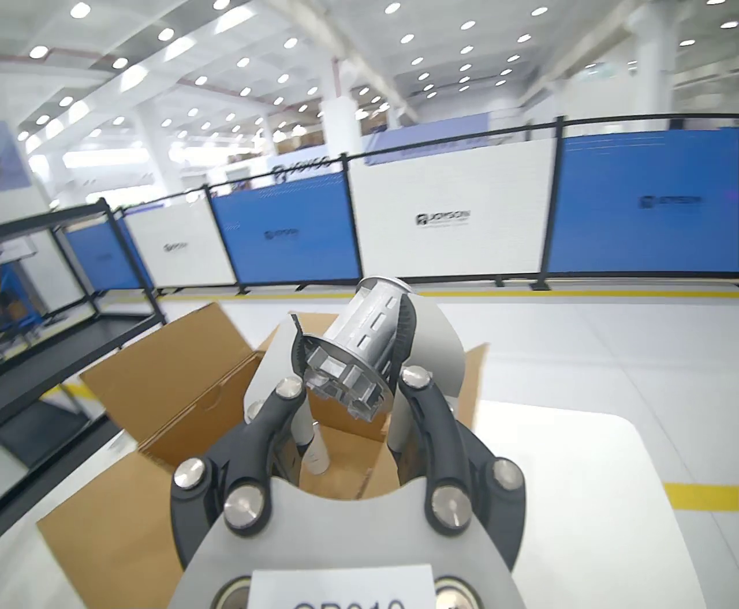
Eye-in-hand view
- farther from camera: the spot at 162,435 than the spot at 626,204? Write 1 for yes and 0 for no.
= 0
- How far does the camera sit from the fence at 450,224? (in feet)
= 7.2
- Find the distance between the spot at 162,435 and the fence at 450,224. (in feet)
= 7.4
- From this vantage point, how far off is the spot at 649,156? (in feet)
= 5.3
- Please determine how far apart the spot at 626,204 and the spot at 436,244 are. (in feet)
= 4.4
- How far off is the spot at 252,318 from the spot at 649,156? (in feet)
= 10.4
